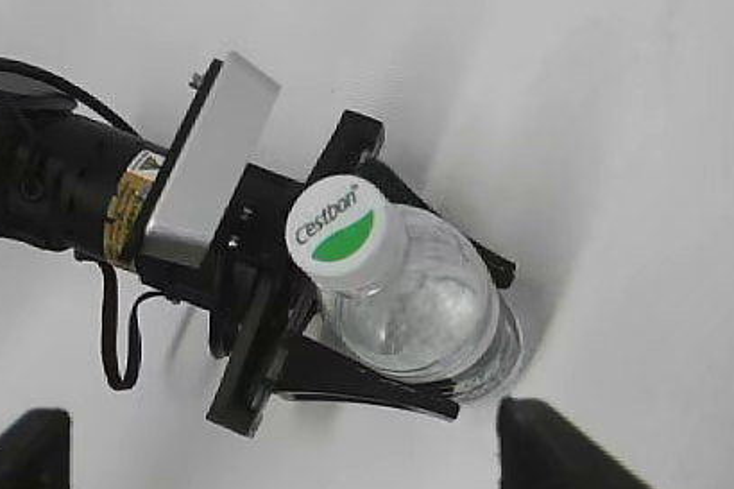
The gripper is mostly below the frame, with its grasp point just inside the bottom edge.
> Nearest to the fingers out of the bottle at column 414, row 303 and the white cap at column 346, row 237?
white cap
